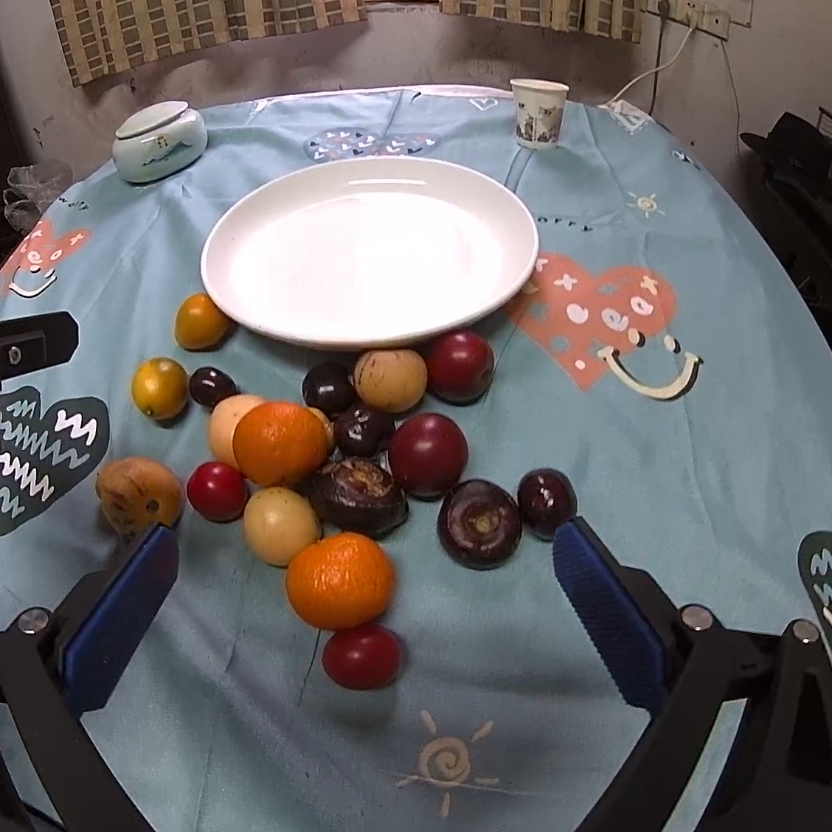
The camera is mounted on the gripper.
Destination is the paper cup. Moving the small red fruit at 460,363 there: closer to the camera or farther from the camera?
farther
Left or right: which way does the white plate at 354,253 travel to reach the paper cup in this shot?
right
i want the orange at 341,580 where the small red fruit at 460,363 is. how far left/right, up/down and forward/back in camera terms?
2.4 inches right; 3.6 inches up; 2.9 inches forward
